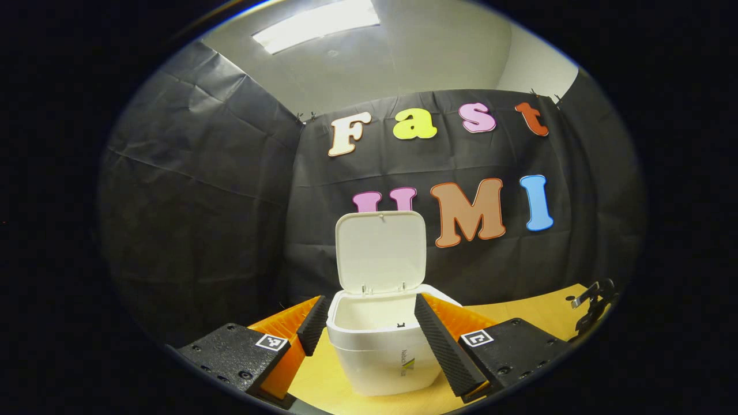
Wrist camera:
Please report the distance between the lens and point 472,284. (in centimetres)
63.8cm
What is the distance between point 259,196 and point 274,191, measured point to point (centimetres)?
11.5cm
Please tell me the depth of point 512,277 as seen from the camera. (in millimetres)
572mm
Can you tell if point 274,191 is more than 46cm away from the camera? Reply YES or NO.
YES
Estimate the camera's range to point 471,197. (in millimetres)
655mm
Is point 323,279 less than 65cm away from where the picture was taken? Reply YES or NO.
NO
